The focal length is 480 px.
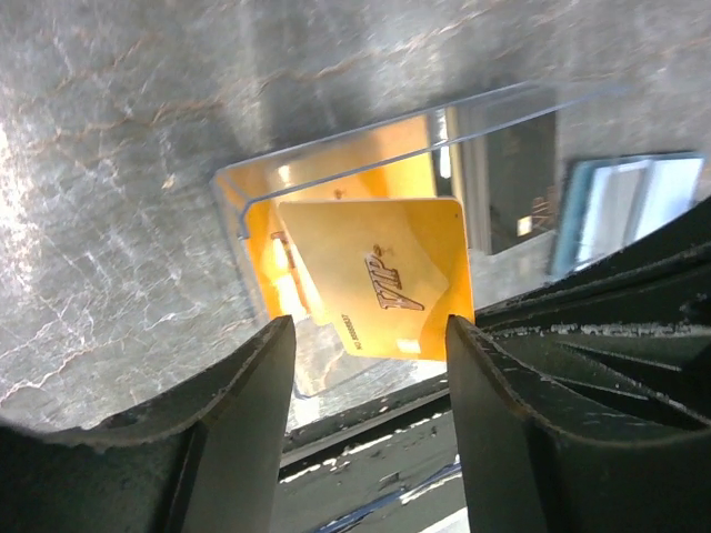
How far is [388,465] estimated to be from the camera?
346mm

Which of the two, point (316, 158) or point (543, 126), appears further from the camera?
point (543, 126)

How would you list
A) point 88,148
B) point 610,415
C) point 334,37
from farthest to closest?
point 334,37 > point 88,148 > point 610,415

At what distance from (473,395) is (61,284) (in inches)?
7.39

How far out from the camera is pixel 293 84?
0.729 feet

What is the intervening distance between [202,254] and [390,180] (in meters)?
0.102

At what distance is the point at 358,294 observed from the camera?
0.167 metres

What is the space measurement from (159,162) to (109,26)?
0.053m

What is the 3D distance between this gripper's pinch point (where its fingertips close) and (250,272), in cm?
11.3

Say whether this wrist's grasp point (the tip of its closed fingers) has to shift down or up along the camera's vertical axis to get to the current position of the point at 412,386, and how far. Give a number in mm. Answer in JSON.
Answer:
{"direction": "down", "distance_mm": 64}

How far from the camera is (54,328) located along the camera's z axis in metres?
0.214

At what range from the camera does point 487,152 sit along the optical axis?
0.855 feet

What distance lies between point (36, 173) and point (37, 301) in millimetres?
54

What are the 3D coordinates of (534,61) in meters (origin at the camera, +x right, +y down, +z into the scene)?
(0.106, -0.121, 0.278)

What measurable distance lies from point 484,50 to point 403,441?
262 mm

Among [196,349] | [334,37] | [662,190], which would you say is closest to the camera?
[334,37]

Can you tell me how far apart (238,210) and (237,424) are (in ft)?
0.542

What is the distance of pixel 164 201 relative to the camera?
0.708 feet

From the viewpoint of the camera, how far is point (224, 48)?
8.05 inches

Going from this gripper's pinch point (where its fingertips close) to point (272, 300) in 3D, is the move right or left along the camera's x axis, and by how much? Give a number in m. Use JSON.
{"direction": "left", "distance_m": 0.047}

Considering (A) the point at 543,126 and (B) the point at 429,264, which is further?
(A) the point at 543,126

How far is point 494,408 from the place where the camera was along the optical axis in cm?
8.2

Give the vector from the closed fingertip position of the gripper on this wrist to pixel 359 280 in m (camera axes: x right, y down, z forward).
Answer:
(-0.003, -0.014, 0.013)

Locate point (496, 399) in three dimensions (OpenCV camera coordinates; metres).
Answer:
(0.025, 0.023, 0.083)

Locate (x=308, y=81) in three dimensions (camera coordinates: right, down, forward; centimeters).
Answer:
(-2.2, -8.6, 22.5)

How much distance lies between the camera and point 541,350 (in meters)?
0.156

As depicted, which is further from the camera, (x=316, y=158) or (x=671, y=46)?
(x=671, y=46)
